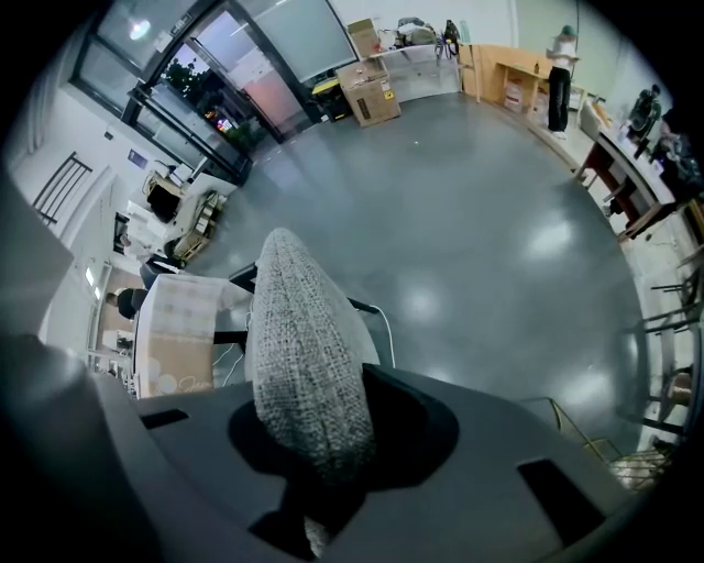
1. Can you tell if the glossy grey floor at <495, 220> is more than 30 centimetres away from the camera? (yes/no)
yes
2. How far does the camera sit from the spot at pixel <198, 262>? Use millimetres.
2144 millimetres
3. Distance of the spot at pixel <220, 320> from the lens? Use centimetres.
138.4 centimetres
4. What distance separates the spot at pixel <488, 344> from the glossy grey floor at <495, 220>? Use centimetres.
70.6 centimetres
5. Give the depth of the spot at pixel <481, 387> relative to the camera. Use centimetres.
55.9 centimetres
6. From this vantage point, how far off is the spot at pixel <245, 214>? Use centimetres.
185.4 centimetres
